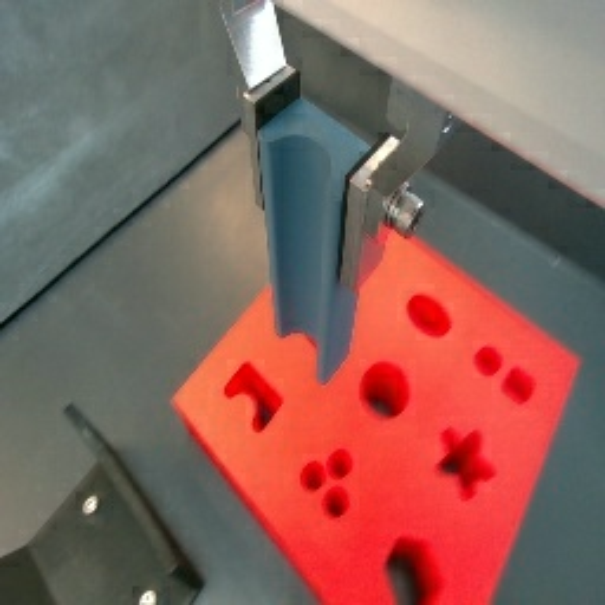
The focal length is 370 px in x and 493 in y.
Q: Range to point <573, 405>? Answer in a sentence.
A: The depth is 12.9 inches.
Q: What's the camera depth reading for point <187, 258>? Tell me briefly.
A: Close to 16.1 inches.
Q: which one is more distant point <287, 116> or point <116, 194>
Answer in a sentence.
A: Point <116, 194> is farther.
Q: Distance between point <506, 48> and point <36, 327> please
Answer in a sentence.
A: I get 17.2 inches.
Q: I want to know how far point <119, 317> is from the camera. Tell me briefly.
A: Around 14.8 inches.
Q: I'd like to know which is nearer the camera: point <36, 327> or point <506, 48>. Tell me briefly.
A: Closer: point <506, 48>
